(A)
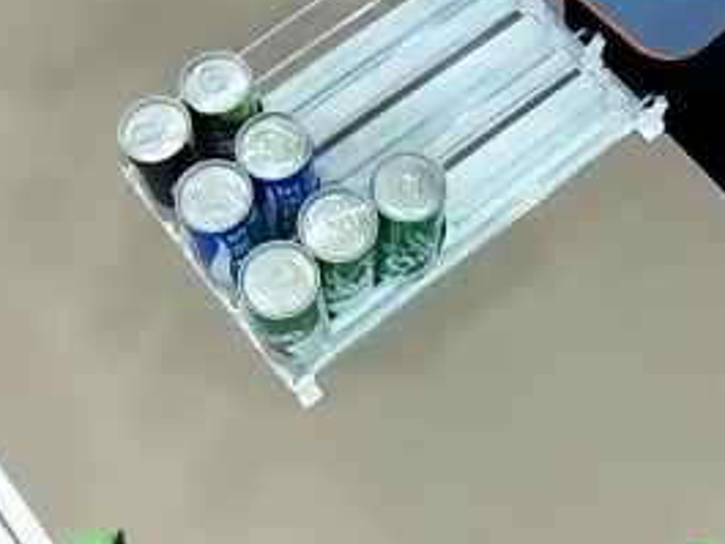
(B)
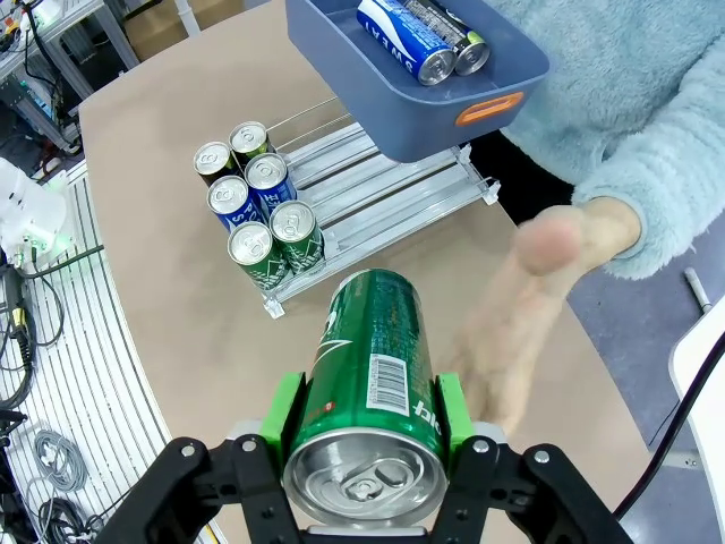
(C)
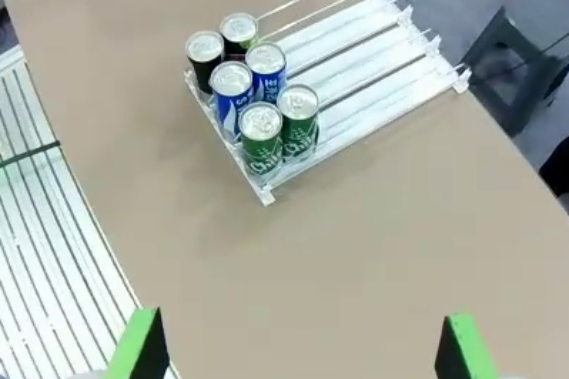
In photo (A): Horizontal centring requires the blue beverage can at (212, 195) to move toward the right.
